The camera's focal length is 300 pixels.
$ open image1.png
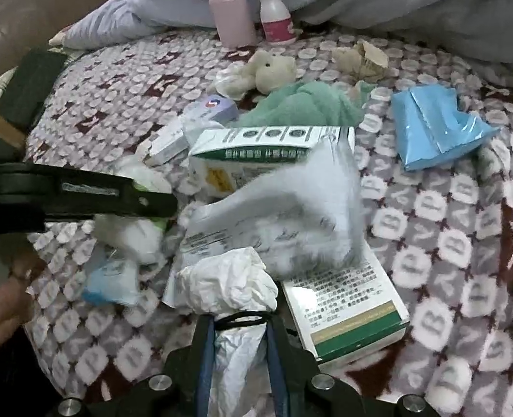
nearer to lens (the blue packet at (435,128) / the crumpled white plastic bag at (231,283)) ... crumpled white plastic bag
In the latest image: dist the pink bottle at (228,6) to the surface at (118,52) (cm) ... 50.9
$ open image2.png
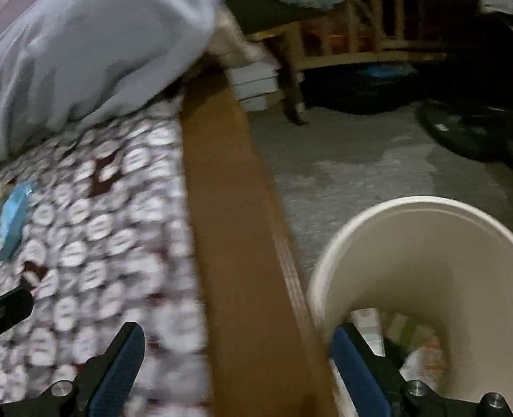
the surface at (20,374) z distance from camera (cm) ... 14.4
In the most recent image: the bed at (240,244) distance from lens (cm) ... 19.7
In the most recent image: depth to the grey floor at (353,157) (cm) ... 87.5
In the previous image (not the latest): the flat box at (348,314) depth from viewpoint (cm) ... 12.5
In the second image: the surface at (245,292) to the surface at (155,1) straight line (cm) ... 29.7
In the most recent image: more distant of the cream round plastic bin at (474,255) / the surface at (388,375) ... cream round plastic bin at (474,255)
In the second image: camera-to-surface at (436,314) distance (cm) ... 37.9
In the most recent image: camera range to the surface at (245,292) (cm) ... 17.4
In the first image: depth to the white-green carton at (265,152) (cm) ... 20.0
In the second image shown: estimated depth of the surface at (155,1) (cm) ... 24.6
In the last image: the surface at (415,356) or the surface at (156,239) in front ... surface at (156,239)
